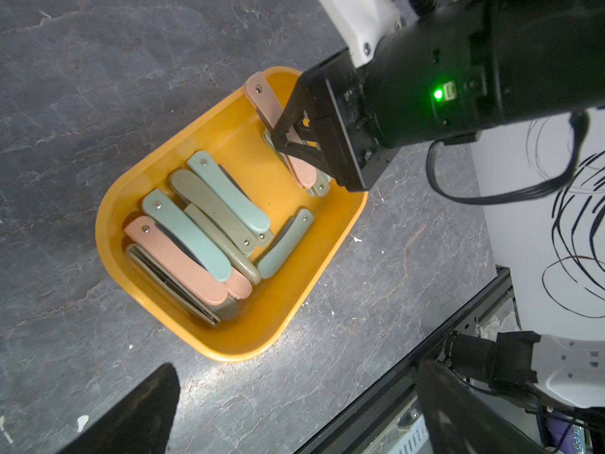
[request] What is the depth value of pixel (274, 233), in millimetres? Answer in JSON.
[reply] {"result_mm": 292}
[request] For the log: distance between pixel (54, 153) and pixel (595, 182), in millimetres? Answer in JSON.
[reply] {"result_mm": 802}
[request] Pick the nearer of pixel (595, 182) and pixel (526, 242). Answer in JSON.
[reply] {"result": "pixel (595, 182)"}
